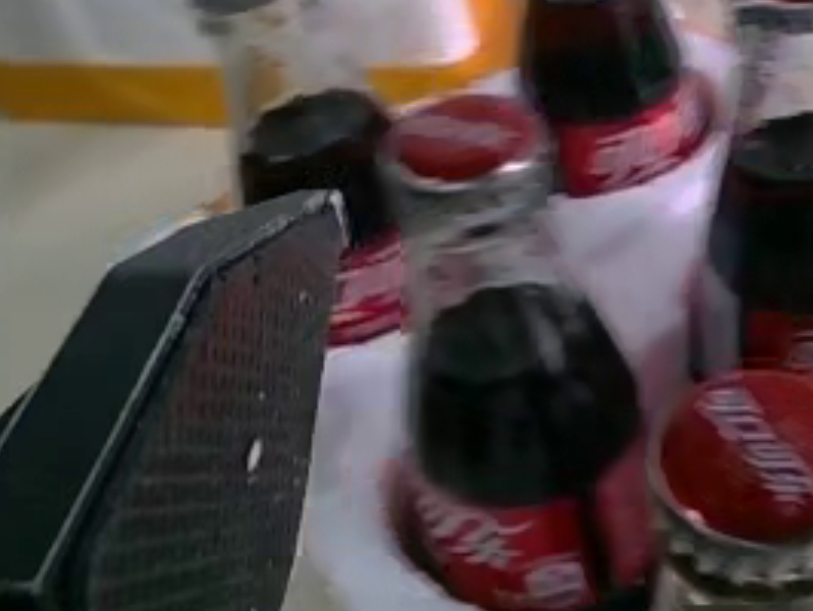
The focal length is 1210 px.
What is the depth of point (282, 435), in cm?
8.6
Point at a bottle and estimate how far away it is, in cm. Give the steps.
Position in the image: (524, 499)
Opposite edges: (410, 388), (633, 382)
Span in pixels = √((633 - 410)² + (388 - 382)²) = 223 px
Actual span ≈ 4.1 cm
Depth = focal length · actual span / span in pixels = 1210 · 4.1 / 223 = 22.2 cm
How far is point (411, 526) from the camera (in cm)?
23.7
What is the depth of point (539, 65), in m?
0.315
